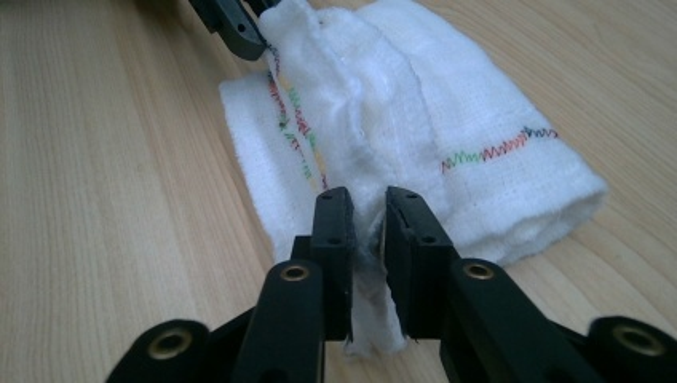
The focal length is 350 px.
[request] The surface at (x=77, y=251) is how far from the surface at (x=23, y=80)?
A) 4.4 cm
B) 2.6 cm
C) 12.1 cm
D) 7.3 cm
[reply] C
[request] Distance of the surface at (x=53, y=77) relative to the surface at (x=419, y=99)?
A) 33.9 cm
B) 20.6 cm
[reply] B
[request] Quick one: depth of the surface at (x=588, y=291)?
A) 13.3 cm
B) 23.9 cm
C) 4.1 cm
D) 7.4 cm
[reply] A
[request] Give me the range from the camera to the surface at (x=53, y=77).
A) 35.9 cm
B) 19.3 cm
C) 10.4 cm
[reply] B
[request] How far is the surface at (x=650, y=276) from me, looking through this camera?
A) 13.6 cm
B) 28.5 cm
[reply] A
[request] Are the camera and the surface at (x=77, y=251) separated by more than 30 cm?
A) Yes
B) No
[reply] B
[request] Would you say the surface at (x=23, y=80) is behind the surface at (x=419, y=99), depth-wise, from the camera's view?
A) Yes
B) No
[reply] A
